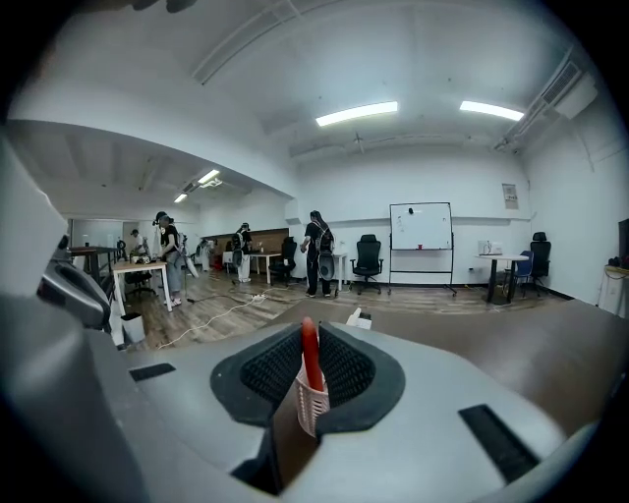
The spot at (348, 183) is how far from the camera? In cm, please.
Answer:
approx. 321.8 cm
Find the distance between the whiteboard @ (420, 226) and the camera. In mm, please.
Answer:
approx. 2482 mm
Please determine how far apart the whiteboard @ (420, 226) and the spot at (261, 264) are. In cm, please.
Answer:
approx. 439.2 cm
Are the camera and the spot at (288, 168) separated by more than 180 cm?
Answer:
yes
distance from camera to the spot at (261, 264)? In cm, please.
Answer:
approx. 465.6 cm
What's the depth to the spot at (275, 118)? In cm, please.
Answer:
approx. 229.4 cm
